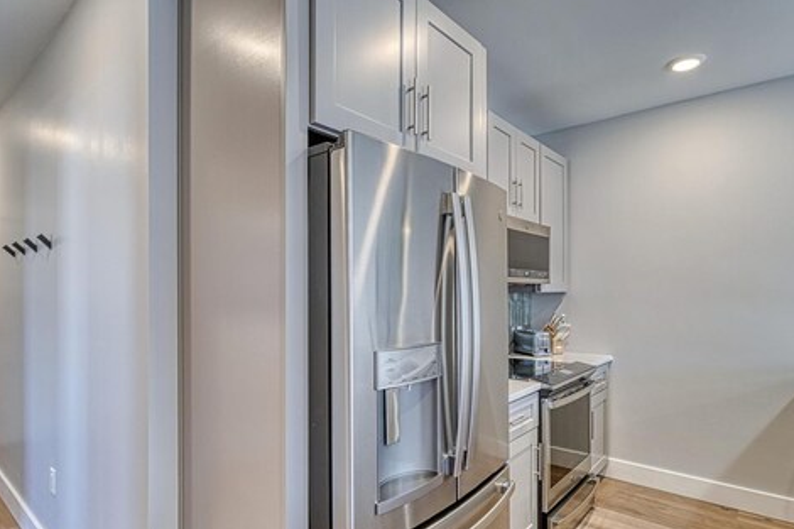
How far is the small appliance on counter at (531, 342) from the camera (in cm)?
326.6
